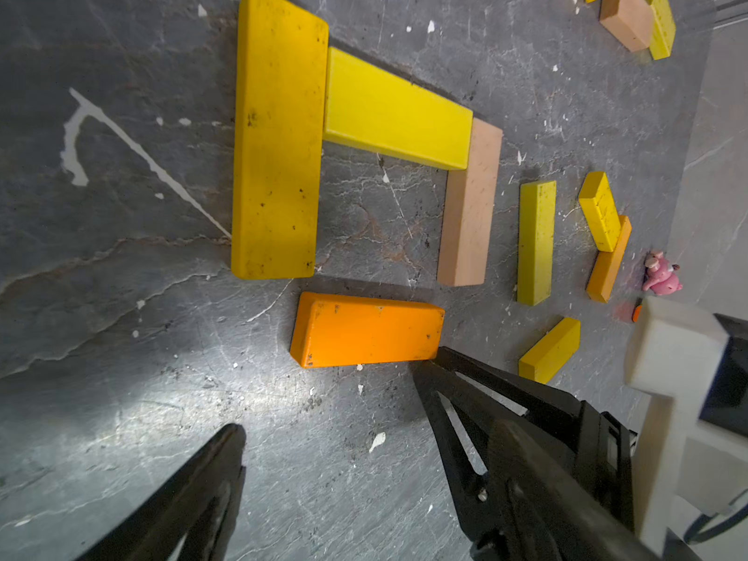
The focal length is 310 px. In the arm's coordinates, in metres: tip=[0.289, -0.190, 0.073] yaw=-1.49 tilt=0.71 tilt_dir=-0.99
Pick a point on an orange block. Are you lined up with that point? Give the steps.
Orange block: at (349, 330)
Going straight down, the gripper lands at: (289, 371)
Error right in the picture ≈ 0.023 m
Error up in the picture ≈ 0.017 m
Picture right, in the arm's axes = (cos(yaw), sin(yaw)) = (cos(-1.49), sin(-1.49)) = (0.081, -0.997)
Picture up, in the arm's axes = (-sin(yaw), cos(yaw)) = (0.997, 0.081)
Move = error right × picture right + error up × picture up = 0.023 × (0.081, -0.997) + 0.017 × (0.997, 0.081) = (0.019, -0.022) m
New position = tip + move = (0.289, -0.190) + (0.019, -0.022) = (0.308, -0.212) m
Distance to move = √(0.019² + (-0.022)²) = 0.029 m
Lined up (within 0.02 m)? 0.029 ≥ 0.02, so no
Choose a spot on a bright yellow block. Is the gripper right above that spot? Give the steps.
Bright yellow block: at (536, 193)
Going straight down, the gripper lands at: (289, 371)
Error right in the picture ≈ 0.184 m
Error up in the picture ≈ 0.078 m
Picture right, in the arm's axes = (cos(yaw), sin(yaw)) = (cos(-1.49), sin(-1.49)) = (0.081, -0.997)
Picture up, in the arm's axes = (-sin(yaw), cos(yaw)) = (0.997, 0.081)
Move = error right × picture right + error up × picture up = 0.184 × (0.081, -0.997) + 0.078 × (0.997, 0.081) = (0.093, -0.177) m
New position = tip + move = (0.289, -0.190) + (0.093, -0.177) = (0.382, -0.367) m
Distance to move = √(0.093² + (-0.177)²) = 0.200 m
Lined up (within 0.02 m)? 0.200 ≥ 0.02, so no
